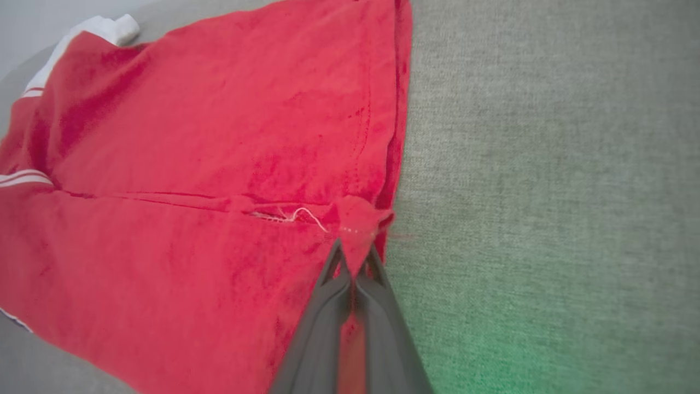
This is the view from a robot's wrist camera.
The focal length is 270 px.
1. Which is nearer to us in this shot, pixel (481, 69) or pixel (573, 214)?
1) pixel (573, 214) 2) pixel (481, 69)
1
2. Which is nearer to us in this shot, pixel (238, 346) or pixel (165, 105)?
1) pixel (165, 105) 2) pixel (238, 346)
2
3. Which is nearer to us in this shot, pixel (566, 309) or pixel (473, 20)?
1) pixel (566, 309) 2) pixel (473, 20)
1
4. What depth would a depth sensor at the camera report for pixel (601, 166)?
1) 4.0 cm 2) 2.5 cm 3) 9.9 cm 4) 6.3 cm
3
